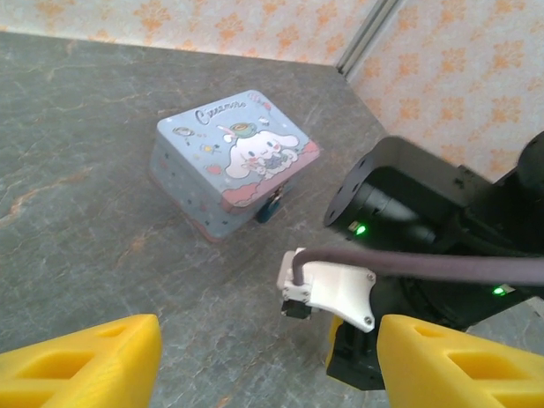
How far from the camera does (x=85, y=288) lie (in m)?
0.301

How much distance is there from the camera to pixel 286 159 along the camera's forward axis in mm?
408

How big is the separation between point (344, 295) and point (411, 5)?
721 millimetres

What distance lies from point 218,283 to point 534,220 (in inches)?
10.74

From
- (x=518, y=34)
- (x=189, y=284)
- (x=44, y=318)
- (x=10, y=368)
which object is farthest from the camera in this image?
(x=518, y=34)

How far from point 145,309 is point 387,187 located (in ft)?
0.787

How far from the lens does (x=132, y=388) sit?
0.076m

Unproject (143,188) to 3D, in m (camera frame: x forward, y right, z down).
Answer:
(0.389, -0.146, -0.018)

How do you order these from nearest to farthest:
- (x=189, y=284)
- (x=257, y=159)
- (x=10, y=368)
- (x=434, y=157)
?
(x=10, y=368) → (x=434, y=157) → (x=189, y=284) → (x=257, y=159)

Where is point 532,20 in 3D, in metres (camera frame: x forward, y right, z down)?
(0.580, 0.433, -0.304)

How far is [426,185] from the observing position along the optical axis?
183 mm

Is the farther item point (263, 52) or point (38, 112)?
point (263, 52)

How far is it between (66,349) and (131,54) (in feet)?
1.803

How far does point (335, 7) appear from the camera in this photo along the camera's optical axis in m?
0.718

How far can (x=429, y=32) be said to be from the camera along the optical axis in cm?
71.2

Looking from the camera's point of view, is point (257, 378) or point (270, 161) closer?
point (257, 378)

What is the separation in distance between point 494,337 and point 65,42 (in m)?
0.731

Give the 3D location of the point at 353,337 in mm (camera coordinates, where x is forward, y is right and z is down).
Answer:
(263, 61, 102)

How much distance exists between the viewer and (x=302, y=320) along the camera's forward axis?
377mm

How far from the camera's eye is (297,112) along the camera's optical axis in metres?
0.625

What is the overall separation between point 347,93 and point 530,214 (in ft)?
2.061

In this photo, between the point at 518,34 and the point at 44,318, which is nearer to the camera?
the point at 44,318

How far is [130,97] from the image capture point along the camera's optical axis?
1.524ft
